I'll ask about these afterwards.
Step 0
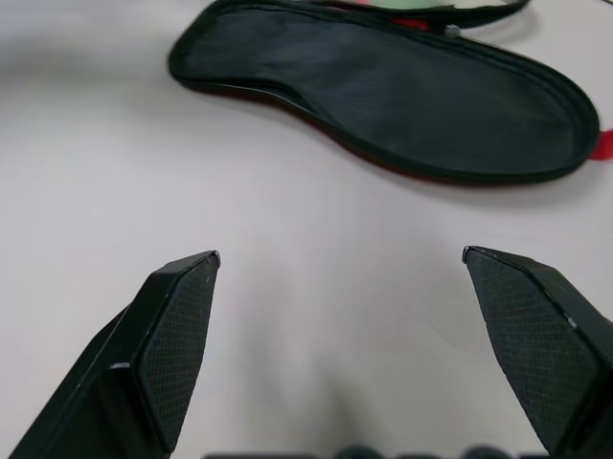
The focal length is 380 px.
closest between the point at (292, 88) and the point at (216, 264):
The point at (216, 264).
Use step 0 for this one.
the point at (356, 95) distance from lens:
9.2 inches.
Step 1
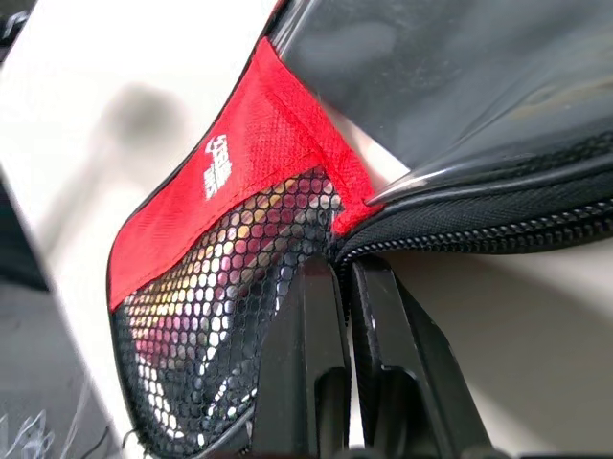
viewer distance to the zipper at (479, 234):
2.7 inches.
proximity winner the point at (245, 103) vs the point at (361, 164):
The point at (361, 164).
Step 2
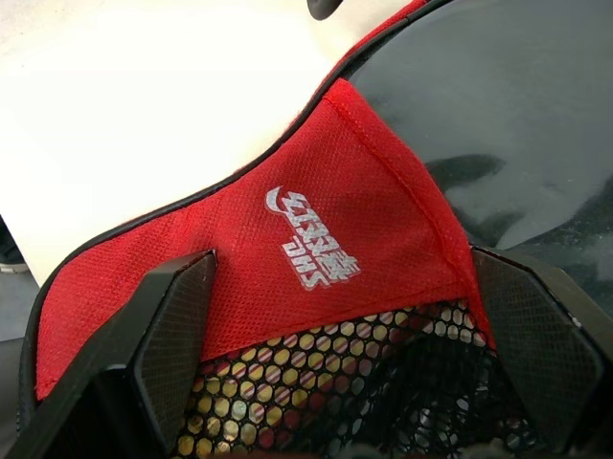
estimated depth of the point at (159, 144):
5.1 inches.
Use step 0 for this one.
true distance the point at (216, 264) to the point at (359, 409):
2.9 inches.
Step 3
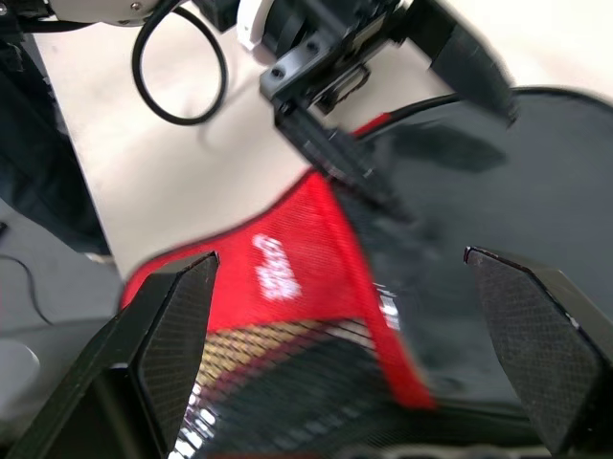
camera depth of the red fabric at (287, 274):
6.8 inches.
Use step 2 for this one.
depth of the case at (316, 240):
4.1 inches.
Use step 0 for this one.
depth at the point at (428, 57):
10.4 inches.
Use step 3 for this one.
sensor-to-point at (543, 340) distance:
2.8 inches.
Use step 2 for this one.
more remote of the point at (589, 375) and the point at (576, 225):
The point at (576, 225).
